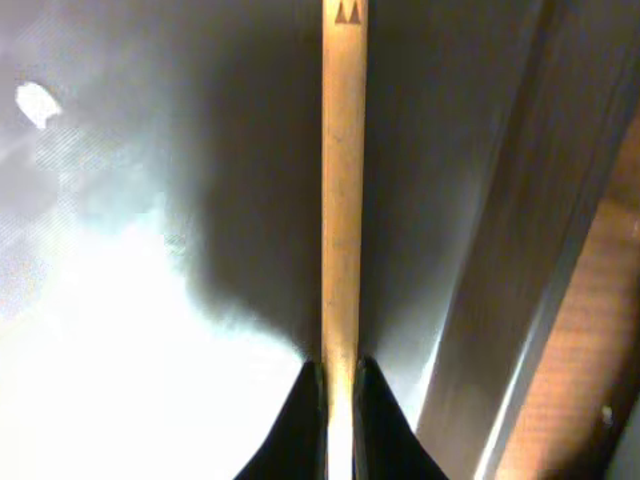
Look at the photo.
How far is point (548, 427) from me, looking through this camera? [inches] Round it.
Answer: About 4in
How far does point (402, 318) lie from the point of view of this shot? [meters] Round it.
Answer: About 0.10m
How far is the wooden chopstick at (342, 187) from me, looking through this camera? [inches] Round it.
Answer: About 3in
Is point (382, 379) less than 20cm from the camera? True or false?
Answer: True
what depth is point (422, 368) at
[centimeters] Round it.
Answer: About 10cm
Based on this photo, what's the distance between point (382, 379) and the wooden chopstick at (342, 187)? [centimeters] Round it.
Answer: About 4cm
